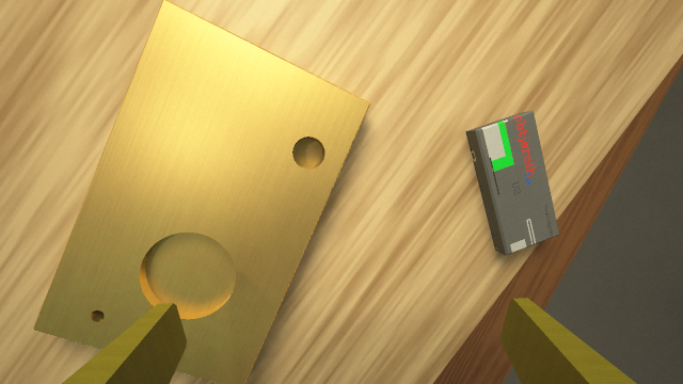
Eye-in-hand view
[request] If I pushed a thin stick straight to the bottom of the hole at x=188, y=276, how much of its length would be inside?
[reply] roughly 0.5 cm
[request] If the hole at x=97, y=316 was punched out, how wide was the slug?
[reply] roughly 0.4 cm
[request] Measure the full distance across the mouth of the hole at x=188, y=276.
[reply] roughly 3.4 cm
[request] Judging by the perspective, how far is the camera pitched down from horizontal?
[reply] roughly 79 deg
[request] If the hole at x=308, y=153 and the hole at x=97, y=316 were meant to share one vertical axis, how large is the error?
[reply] roughly 9.7 cm
